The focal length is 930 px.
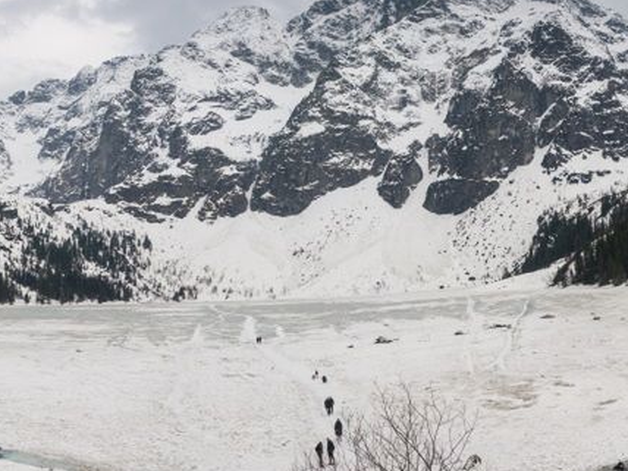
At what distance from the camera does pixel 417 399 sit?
5298 cm

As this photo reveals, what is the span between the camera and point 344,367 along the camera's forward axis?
231ft

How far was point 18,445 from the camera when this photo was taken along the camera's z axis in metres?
44.9

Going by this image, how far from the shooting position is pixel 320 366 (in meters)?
72.2

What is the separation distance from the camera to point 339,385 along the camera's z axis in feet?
204

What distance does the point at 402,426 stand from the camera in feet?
133

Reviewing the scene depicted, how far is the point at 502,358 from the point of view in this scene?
6877 cm

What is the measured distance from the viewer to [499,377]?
196 ft
